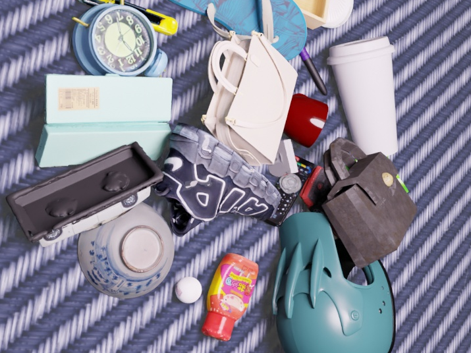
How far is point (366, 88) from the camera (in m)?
1.112
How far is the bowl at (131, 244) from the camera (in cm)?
88.3
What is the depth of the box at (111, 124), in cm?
85.5
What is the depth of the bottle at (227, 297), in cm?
97.8
